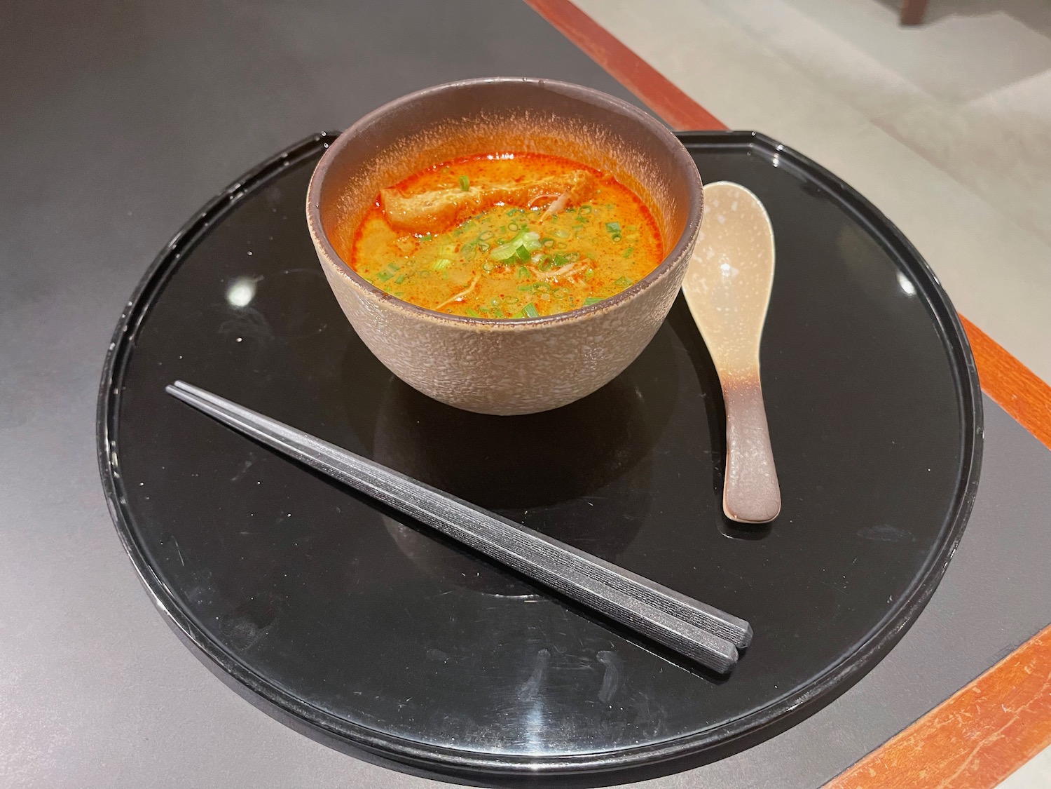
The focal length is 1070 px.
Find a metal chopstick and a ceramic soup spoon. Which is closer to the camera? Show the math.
Metal chopstick: at (506, 541), depth ≈ 33.4 cm
Ceramic soup spoon: at (736, 339), depth ≈ 39.7 cm
Compare the depths: 33.4 < 39.7
Closer to the camera: metal chopstick
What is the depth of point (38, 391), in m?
0.42
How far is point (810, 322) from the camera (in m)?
0.41
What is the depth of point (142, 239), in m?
0.49
